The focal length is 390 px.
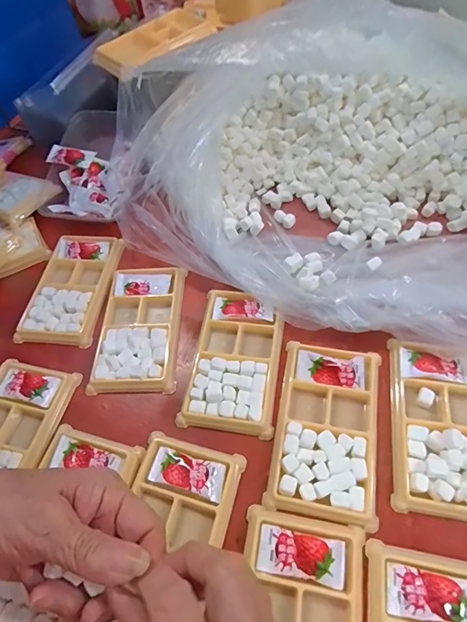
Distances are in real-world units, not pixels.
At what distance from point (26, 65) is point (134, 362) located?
25.42 inches

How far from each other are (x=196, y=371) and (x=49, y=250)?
0.242 m

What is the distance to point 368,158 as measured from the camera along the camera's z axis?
430 mm

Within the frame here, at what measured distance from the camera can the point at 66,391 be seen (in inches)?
13.69

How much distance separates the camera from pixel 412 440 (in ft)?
0.963

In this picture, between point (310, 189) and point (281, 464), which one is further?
point (310, 189)

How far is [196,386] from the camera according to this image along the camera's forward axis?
13.10 inches

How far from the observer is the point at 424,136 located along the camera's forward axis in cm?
41.0

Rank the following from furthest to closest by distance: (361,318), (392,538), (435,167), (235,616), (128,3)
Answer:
(128,3)
(435,167)
(361,318)
(392,538)
(235,616)

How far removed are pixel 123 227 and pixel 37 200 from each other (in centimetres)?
13.0

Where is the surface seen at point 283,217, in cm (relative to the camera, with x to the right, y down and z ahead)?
(5.6, -10.4, 43.4)

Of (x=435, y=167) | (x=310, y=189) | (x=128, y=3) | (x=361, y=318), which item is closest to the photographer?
(x=361, y=318)

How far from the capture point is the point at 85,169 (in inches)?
18.55

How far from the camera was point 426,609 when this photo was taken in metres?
0.239

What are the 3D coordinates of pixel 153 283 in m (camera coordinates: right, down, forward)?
(-0.083, -0.029, 0.400)

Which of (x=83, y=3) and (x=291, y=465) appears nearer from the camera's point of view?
(x=291, y=465)

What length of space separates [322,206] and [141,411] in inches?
11.43

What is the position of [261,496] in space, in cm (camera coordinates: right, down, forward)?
(2.1, 13.9, 29.2)

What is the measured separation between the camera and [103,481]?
0.227 metres

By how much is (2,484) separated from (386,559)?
0.243 meters

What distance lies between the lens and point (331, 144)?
0.443 meters

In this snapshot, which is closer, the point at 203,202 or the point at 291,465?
the point at 291,465

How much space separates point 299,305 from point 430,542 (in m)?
0.202
